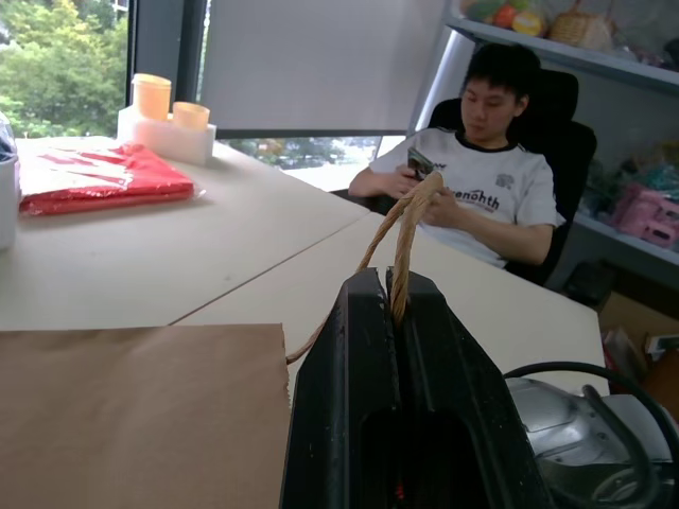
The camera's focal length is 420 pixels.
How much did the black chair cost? I can't tell the chair's price from a photo.
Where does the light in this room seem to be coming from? Daylight seems to be coming in through the windows, with a bright strip also showing beneath the shelf.
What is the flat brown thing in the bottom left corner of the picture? Brown paper or a paper bag
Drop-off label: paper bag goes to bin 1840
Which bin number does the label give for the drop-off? The label gives bin 1840.
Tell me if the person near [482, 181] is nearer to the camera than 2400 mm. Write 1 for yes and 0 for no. 1
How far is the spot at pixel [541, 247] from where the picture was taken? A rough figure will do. The z-distance from the camera to the spot at pixel [541, 247] is 977 mm.
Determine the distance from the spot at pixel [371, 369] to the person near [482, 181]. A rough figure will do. Between the spot at pixel [371, 369] and the person near [482, 181], the distance is 1023 mm.
